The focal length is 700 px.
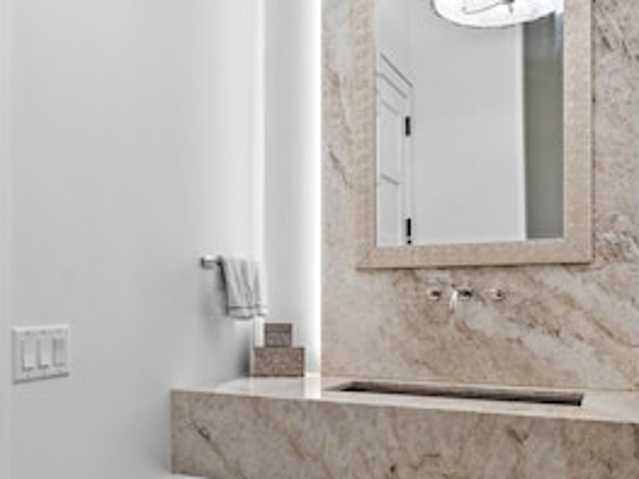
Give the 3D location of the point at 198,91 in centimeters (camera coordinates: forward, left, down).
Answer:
(219, 38, -44)

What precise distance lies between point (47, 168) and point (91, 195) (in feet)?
0.50

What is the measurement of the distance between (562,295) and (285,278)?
903mm

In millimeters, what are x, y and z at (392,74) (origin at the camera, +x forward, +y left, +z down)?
(2342, -226, -517)

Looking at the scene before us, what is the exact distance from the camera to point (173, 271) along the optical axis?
78.9 inches

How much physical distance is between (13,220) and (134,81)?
599 mm

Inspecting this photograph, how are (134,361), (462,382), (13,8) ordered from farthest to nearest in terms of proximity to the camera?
(462,382) → (134,361) → (13,8)

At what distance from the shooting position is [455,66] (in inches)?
88.6

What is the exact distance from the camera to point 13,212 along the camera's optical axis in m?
1.46

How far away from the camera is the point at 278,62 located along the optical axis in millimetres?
2535

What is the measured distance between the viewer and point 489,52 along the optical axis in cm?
221

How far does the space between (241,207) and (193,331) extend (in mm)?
500

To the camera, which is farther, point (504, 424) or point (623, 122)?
point (623, 122)

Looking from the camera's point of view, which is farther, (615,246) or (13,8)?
(615,246)

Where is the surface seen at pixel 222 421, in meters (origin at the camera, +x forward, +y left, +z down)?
(1.88, 0.27, 0.51)

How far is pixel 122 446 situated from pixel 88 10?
1082 mm

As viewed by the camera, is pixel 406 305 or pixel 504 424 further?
pixel 406 305

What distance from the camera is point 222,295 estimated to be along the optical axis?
2.23 m

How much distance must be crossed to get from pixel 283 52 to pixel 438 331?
112 centimetres

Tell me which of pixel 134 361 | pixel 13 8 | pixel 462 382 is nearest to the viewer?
pixel 13 8

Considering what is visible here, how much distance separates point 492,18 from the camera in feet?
7.29

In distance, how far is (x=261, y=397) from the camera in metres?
1.84

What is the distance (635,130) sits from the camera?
2.05m
